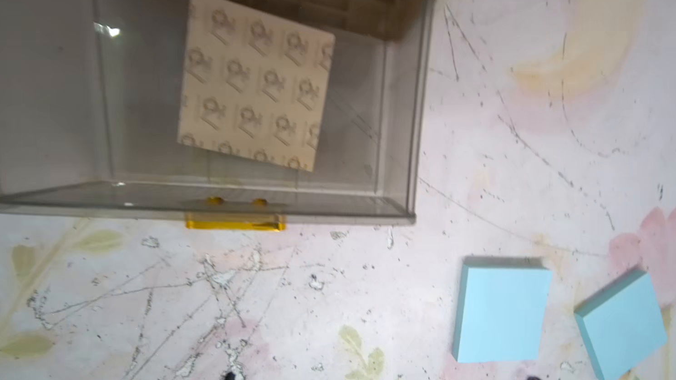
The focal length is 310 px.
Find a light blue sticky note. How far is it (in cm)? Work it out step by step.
Location: (620, 323)
Endpoints: (587, 348), (657, 304)
Apparent size = sqrt((657 - 587)**2 + (348 - 304)**2) = 83 px
True size ~ 8.0 cm
Depth = focal length * true size / apparent size = 310 * 8.0 / 83 = 29.9 cm
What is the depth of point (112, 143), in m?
0.190
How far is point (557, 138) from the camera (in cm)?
25.4
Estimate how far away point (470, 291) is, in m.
0.247
